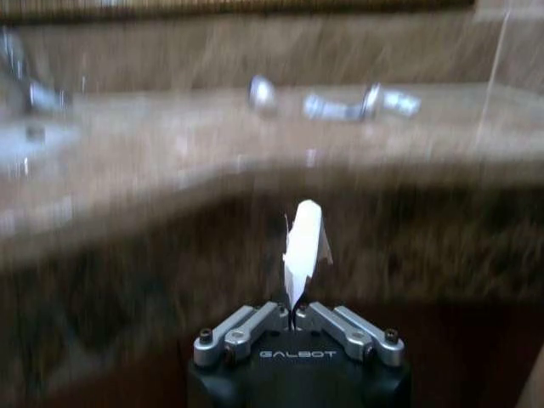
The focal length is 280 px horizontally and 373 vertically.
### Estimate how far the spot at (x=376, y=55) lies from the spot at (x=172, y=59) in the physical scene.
50.0 centimeters

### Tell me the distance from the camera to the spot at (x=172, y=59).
68.0 centimeters

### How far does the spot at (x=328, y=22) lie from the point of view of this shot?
64.4 centimeters

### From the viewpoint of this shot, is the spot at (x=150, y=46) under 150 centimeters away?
yep

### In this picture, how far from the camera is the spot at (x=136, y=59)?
68.1 centimeters

